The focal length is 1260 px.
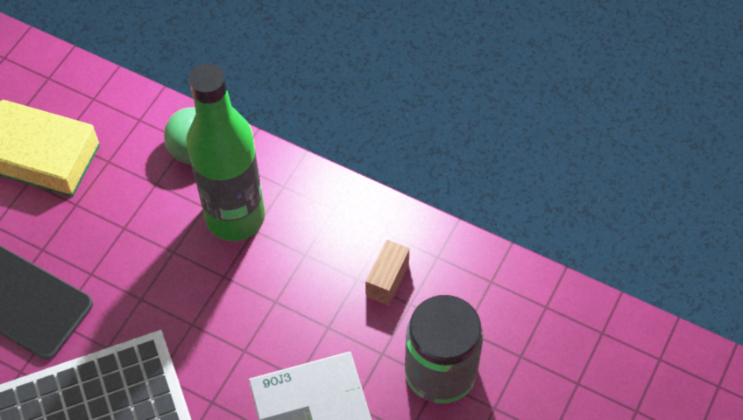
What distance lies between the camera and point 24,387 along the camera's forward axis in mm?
1143

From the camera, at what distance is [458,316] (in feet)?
3.555

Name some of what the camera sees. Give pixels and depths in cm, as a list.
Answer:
- sponge (45, 149): 124.7 cm
- jar (442, 348): 106.9 cm

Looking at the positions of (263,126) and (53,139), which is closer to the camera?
(53,139)

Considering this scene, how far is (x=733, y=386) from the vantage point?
3.793 ft

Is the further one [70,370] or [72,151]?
[72,151]

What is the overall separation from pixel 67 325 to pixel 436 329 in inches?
14.11

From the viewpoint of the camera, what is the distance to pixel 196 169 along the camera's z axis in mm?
1138

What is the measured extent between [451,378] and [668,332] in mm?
230

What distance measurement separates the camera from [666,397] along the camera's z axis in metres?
1.151

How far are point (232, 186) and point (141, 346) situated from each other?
0.171 metres

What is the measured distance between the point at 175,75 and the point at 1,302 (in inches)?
46.10

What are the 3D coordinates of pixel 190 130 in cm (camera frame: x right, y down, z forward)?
(-16.0, -7.0, 111.5)

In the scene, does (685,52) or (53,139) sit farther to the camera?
(685,52)

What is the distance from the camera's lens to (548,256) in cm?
212.3

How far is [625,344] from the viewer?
1.178 meters

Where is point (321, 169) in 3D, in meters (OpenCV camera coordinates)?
(-0.050, -0.041, 1.277)

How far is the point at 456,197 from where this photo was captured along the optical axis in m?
2.183
